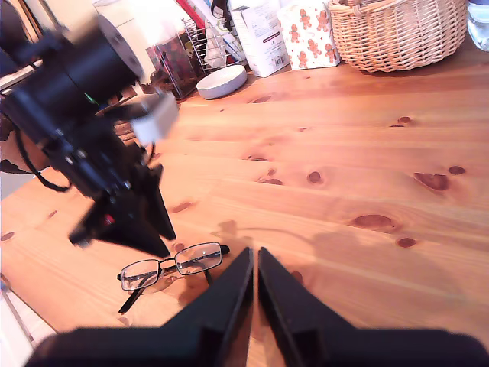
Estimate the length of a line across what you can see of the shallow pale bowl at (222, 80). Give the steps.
Actual size ≈ 12.3 cm
Edge pixels: (199, 94), (245, 71)
Size in the image = √((245 − 199)² + (94 − 71)²) = 51 px
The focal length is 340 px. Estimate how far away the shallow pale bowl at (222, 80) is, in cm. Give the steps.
Depth = focal length × actual size ÷ size in the image = 340 × 12.3 ÷ 51 = 82.0 cm
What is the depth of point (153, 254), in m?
0.35
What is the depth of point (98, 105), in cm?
27.9
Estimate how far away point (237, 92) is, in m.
0.81
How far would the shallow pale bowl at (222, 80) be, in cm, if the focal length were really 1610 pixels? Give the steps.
Depth = focal length × actual size ÷ size in the image = 1610 × 12.3 ÷ 51 = 388.3 cm
